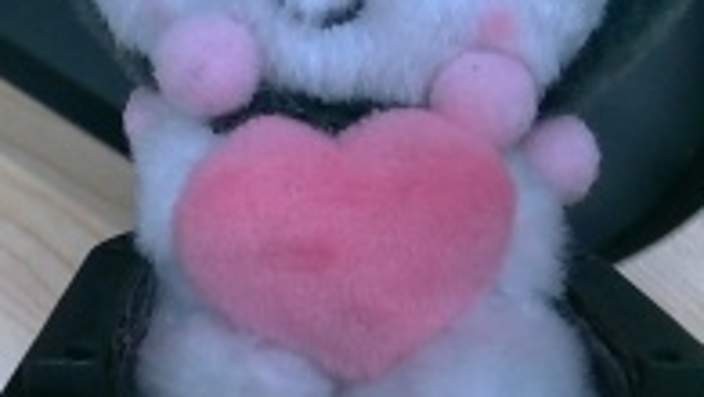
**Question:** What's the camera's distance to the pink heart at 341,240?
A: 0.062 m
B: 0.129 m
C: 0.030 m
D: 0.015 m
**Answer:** A

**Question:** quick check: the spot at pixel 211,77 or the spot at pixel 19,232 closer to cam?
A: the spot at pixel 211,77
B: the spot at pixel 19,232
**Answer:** A

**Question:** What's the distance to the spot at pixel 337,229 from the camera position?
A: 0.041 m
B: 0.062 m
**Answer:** B

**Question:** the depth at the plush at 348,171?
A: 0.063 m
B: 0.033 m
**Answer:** A

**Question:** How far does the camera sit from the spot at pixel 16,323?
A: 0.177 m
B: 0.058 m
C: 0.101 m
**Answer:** A

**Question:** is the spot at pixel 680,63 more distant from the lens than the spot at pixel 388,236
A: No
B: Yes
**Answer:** B

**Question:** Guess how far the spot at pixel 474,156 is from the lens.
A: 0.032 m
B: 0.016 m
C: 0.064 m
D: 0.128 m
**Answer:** C

